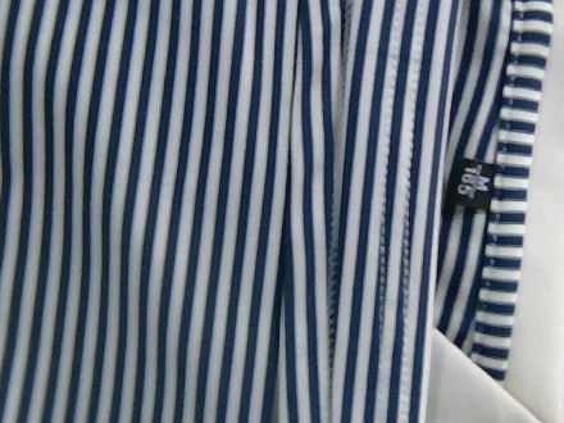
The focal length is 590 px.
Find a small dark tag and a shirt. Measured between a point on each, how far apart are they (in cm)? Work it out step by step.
Small dark tag: at (469, 182), depth ≈ 17.5 cm
Shirt: at (208, 105), depth ≈ 16.4 cm
Offset across the image ≈ 7.8 cm
Depth offset = 17.5 − 16.4 = 1.1 cm
Straight-line distance = √(offset across the image² + depth offset²) = √(7.8² + 1.1²) = 7.9 cm
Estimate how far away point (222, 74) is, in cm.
16.4
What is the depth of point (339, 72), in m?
0.163
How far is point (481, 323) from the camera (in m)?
0.175
